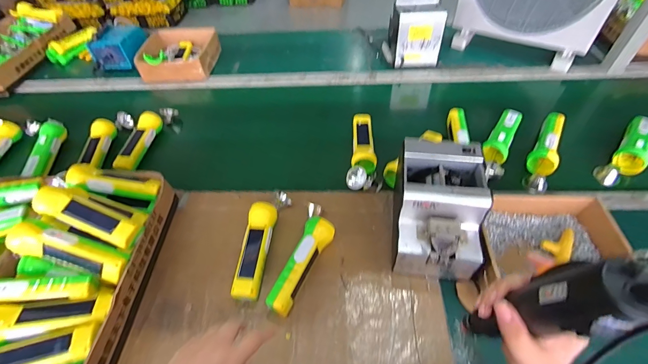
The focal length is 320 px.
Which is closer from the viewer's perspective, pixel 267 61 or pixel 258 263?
pixel 258 263

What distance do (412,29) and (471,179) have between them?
0.517 m

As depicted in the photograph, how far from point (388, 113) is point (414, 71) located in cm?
15.9

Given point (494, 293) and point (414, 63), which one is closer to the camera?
point (494, 293)

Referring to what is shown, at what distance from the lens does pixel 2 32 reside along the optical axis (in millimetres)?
1054

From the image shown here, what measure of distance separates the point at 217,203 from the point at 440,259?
16.98 inches

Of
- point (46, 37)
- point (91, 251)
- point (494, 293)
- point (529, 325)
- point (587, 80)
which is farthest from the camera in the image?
point (46, 37)

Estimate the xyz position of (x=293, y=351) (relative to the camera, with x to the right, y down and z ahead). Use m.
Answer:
(-0.045, 0.251, 0.467)

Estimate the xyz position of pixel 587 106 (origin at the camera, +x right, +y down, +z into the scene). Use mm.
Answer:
(768, -221, 922)

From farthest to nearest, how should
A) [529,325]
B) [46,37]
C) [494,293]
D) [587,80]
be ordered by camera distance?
[46,37], [587,80], [494,293], [529,325]

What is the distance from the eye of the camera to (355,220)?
1.955 feet

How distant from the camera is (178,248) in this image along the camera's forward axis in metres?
0.589

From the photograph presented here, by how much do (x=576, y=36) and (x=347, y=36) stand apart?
0.618m

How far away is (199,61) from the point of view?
0.915 meters

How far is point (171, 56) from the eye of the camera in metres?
1.008

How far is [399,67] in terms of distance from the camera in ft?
2.971

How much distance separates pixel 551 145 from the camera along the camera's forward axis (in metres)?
0.639

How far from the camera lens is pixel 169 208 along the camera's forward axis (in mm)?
609

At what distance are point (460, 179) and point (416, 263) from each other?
163 millimetres

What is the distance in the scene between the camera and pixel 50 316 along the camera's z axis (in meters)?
0.457

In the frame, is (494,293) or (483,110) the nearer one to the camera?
(494,293)

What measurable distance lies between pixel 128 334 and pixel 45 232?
0.647ft

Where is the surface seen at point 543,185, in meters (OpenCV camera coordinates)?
(0.431, 0.007, 0.622)
